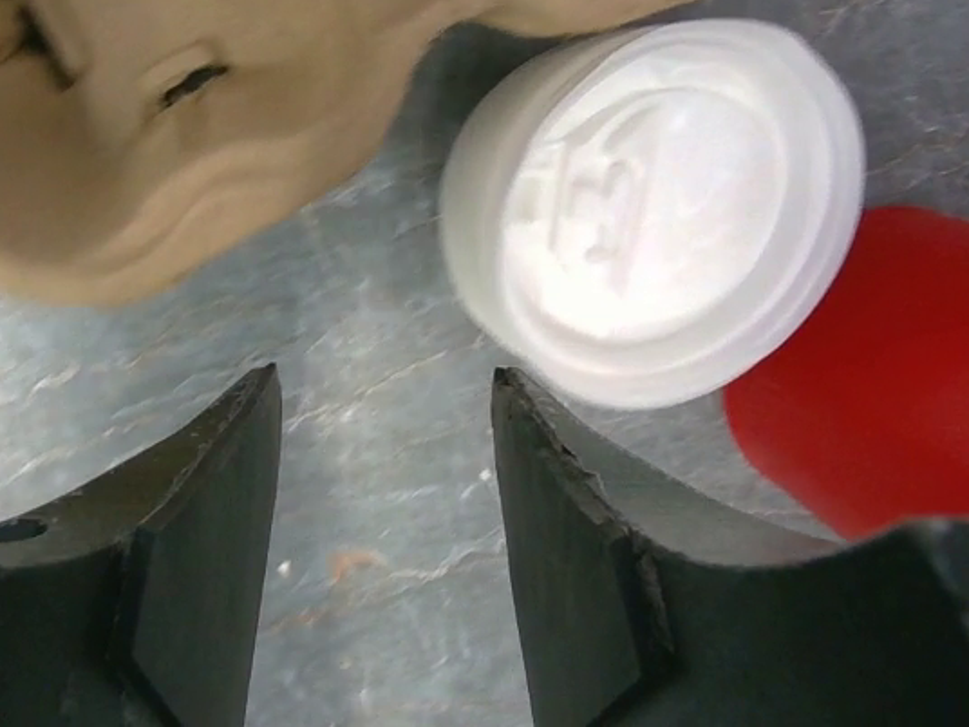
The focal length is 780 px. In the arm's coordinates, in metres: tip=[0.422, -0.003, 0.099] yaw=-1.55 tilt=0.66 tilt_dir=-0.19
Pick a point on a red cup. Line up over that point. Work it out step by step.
Red cup: at (959, 393)
Spot straight below the gripper: (342, 282)
Gap right in the picture ≈ 0.137 m
Gap up in the picture ≈ -0.014 m
Picture right, in the arm's axes = (cos(yaw), sin(yaw)) = (cos(-1.55), sin(-1.55)) = (0.021, -1.000)
Picture up, in the arm's axes = (-sin(yaw), cos(yaw)) = (1.000, 0.021)
Move = gap right · picture right + gap up · picture up = 0.137 · (0.021, -1.000) + (-0.014) · (1.000, 0.021) = (-0.011, -0.137) m
Target = tip + move = (0.422, -0.003) + (-0.011, -0.137) = (0.411, -0.140) m
Distance to move = √((-0.011)² + (-0.137)²) = 0.137 m
Lined up to begin with (within 0.02 m)? 0.137 ≥ 0.02, so no
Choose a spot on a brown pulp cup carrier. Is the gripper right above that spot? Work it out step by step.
Brown pulp cup carrier: at (91, 44)
Spot straight below the gripper: (342, 282)
Gap right in the picture ≈ -0.058 m
Gap up in the picture ≈ 0.064 m
Picture right, in the arm's axes = (cos(yaw), sin(yaw)) = (cos(-1.55), sin(-1.55)) = (0.021, -1.000)
Picture up, in the arm's axes = (-sin(yaw), cos(yaw)) = (1.000, 0.021)
Move = gap right · picture right + gap up · picture up = -0.058 · (0.021, -1.000) + 0.064 · (1.000, 0.021) = (0.063, 0.059) m
Target = tip + move = (0.422, -0.003) + (0.063, 0.059) = (0.485, 0.056) m
Distance to move = √(0.063² + 0.059²) = 0.086 m
Lined up (within 0.02 m)? 0.086 ≥ 0.02, so no
